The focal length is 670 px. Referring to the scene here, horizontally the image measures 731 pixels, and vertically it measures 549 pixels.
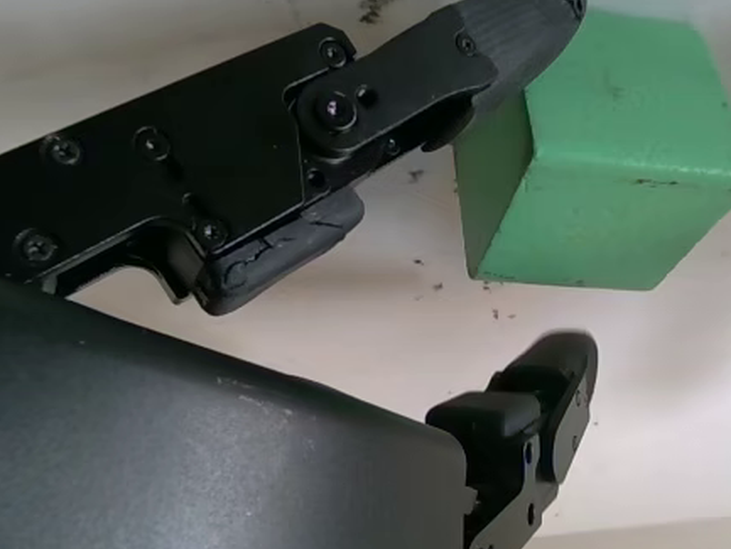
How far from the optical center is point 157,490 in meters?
0.06

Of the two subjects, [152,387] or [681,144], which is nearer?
[152,387]

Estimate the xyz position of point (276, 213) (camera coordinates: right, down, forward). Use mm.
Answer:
(-11, -8, 87)

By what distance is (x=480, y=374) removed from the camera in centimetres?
32.1

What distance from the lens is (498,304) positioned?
0.27 meters

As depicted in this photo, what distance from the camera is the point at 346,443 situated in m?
0.08

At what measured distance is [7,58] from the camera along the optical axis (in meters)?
0.16

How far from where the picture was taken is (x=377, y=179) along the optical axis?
0.20 meters

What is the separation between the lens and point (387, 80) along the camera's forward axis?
96 millimetres

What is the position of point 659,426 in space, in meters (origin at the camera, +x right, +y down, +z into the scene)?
(0.182, 0.094, 0.399)

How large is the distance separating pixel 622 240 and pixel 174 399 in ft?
0.35

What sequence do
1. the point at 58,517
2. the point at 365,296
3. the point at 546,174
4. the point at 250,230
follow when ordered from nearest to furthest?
the point at 58,517
the point at 250,230
the point at 546,174
the point at 365,296

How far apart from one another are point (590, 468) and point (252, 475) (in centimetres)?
44.7

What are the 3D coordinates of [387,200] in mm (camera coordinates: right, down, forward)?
(7, -23, 209)

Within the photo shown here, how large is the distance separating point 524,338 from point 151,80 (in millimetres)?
190

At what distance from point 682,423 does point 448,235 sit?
262 mm

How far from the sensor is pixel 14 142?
18.7cm

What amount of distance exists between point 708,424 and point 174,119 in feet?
1.36

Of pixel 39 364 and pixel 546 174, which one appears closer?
pixel 39 364

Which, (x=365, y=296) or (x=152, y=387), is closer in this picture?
(x=152, y=387)

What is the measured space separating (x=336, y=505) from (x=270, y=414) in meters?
0.01

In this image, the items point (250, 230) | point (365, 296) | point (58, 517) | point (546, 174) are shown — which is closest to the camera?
point (58, 517)

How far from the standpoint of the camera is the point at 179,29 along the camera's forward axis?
0.16 metres
